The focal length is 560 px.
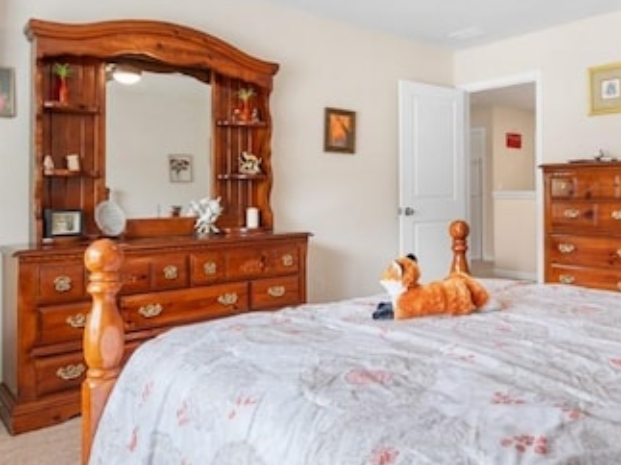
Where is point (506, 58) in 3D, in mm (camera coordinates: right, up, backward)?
(1675, 1485, -4450)

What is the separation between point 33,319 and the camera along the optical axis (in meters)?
2.84

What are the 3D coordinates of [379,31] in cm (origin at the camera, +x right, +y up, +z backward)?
(57, 165, -439)

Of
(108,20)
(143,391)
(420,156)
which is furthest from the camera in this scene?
(420,156)

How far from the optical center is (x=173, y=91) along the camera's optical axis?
11.7ft

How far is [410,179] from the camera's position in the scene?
14.9ft

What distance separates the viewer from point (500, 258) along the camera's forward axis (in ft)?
22.7

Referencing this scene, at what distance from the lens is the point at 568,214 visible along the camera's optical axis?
3.53m

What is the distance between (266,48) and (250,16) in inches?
9.4

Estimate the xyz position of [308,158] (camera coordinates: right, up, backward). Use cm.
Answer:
(1, 56, -415)

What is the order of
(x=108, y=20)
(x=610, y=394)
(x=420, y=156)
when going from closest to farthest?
(x=610, y=394), (x=108, y=20), (x=420, y=156)

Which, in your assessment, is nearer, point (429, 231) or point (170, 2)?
point (170, 2)

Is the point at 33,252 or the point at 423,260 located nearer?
the point at 33,252

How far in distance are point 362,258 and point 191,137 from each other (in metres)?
1.64

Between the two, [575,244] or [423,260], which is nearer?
[575,244]

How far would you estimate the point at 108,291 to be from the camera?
5.14 ft

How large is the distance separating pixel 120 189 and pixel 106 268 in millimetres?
1986

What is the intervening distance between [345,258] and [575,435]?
3.53 meters

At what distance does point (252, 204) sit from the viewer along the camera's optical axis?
12.8ft

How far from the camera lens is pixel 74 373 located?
2970 millimetres

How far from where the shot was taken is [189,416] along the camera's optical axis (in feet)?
4.17

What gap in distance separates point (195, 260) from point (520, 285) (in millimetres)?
1764

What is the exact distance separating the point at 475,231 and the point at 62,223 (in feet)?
17.8
